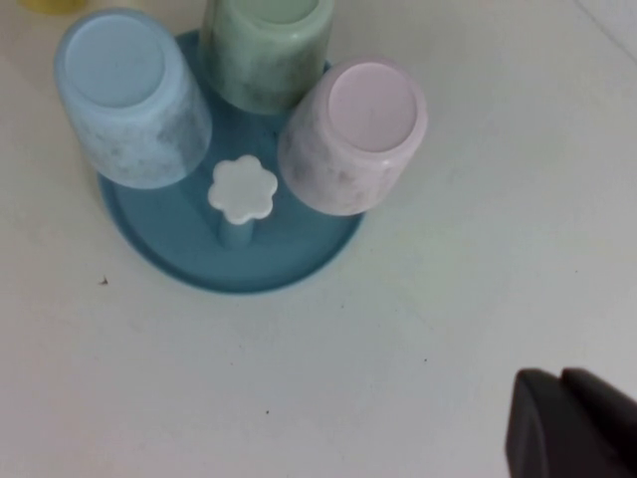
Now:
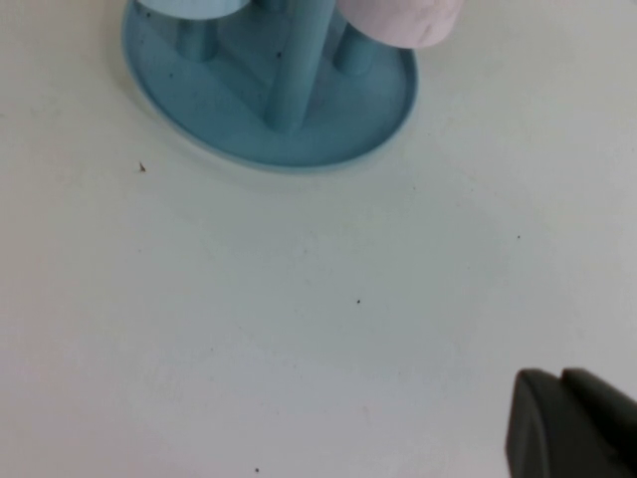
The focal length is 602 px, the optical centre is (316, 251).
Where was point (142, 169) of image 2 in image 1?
[105, 282]
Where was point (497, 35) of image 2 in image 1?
[474, 134]
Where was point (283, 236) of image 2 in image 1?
[214, 349]
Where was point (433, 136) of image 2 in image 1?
[374, 253]
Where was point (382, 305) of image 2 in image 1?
[286, 416]
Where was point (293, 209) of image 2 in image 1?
[228, 324]
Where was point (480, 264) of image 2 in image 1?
[382, 383]
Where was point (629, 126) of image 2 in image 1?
[581, 245]
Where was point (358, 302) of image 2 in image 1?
[267, 412]
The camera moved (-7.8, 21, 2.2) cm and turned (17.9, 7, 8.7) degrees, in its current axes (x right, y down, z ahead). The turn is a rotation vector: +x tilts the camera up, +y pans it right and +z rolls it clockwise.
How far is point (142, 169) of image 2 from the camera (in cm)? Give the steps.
Same point in image 1: (105, 282)
Lens distortion: small
Without the rotation = (105, 282) rotated by (-17.9, -7, -8.7) degrees = (21, 531)
Parallax in y = 531 − 169 = 362 px
Pixels from centre = 531 − 251 = 280 px
Depth = (focal length × move down − pixels from centre × move ahead) / parallax = (602 × 21 − 280 × 2.2) / 362 = (12642 − 616) / 362 = 12026 / 362 = 33.2 cm
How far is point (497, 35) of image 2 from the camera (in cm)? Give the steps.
Same point in image 1: (474, 134)
Lens distortion: small
Without the rotation = (474, 134) rotated by (-17.9, -7, -8.7) degrees = (391, 308)
Parallax in y = 308 − 35 = 273 px
Pixels from centre = 308 − 251 = 57 px
Depth = (focal length × move down − pixels from centre × move ahead) / parallax = (602 × 21 − 57 × 2.2) / 273 = (12642 − 125.4) / 273 = 12516.6 / 273 = 45.8 cm
